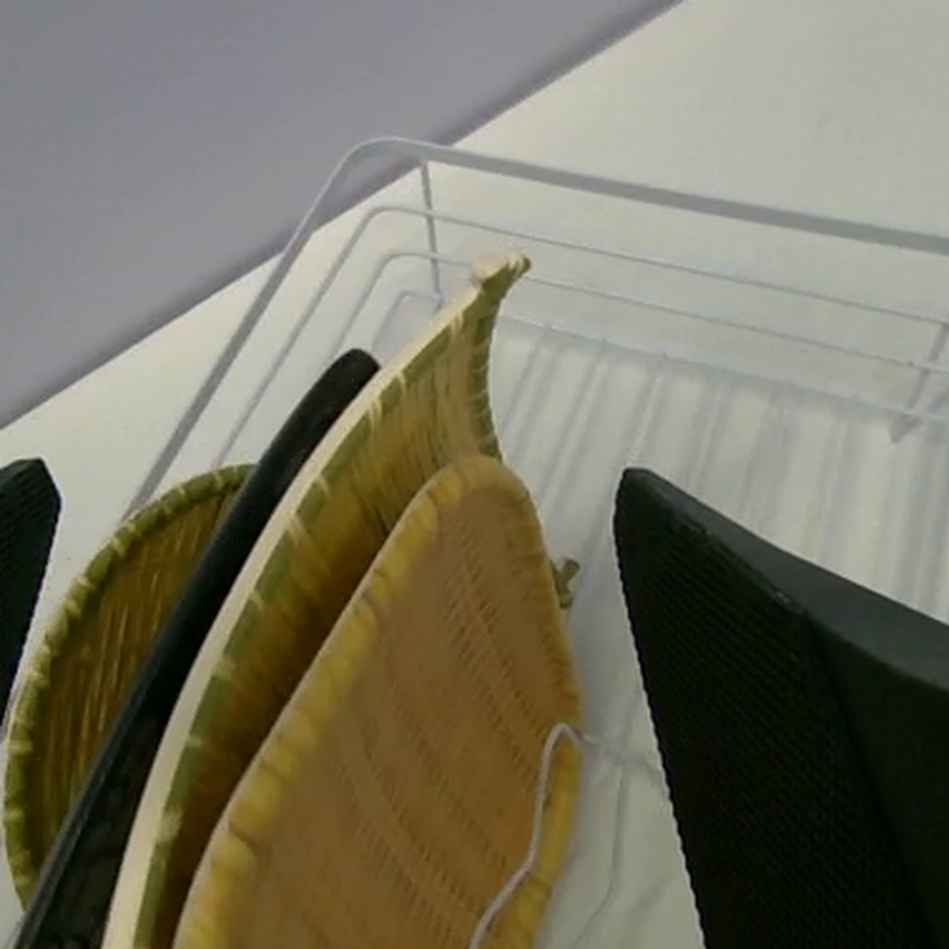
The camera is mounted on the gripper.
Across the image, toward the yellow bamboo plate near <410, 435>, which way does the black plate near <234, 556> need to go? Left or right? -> Right.
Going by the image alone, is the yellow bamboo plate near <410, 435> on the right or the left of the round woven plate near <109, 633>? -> Right.
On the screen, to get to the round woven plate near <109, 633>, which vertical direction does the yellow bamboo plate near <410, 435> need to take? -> Down.
